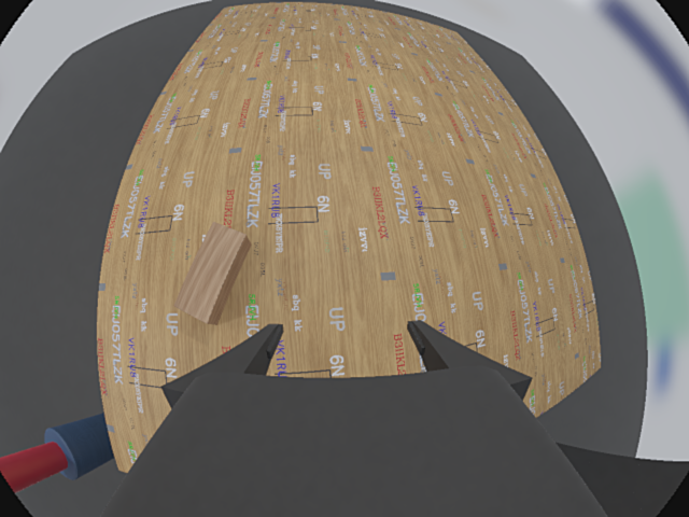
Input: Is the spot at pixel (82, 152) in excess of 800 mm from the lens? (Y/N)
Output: Y
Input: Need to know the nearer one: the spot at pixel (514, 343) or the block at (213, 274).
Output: the block at (213, 274)
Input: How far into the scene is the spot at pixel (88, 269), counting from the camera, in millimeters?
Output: 846 mm
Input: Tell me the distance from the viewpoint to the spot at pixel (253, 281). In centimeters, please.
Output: 26.9 cm
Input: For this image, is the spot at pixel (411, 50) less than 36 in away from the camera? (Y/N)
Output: Y
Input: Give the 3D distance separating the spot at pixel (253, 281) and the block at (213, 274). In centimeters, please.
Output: 4.9 cm
